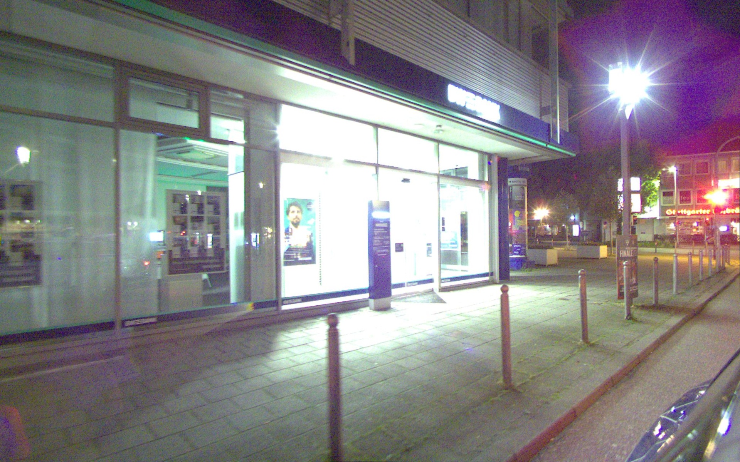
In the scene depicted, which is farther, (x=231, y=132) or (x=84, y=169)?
(x=231, y=132)

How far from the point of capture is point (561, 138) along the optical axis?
965 centimetres

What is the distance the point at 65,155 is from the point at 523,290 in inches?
353

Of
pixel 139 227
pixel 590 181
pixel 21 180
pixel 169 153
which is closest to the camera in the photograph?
pixel 21 180

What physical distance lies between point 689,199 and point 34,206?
57676 millimetres

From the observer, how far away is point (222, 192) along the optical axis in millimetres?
6014

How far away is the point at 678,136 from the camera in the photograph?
186 ft

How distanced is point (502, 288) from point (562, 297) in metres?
1.47

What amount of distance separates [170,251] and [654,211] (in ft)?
184

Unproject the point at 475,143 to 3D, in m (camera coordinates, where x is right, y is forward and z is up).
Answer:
(2.74, 9.55, 2.00)

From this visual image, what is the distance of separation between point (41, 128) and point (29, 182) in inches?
27.2

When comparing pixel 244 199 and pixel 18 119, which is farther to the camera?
pixel 244 199

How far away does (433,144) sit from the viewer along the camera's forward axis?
31.1 feet

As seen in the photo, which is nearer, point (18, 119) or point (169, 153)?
point (18, 119)

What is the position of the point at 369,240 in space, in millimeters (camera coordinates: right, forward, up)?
(80, 7050, -249)

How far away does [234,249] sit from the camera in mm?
6987

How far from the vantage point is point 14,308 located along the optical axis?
4.51 metres

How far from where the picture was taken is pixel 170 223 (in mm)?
5517

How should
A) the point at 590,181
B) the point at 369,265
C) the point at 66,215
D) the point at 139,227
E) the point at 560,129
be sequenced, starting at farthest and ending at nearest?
the point at 590,181
the point at 560,129
the point at 369,265
the point at 139,227
the point at 66,215

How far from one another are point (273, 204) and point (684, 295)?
8.91 metres

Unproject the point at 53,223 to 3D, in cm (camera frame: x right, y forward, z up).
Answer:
(-387, 474, 3)

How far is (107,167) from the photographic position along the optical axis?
504 cm

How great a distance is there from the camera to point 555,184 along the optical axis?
60798 millimetres
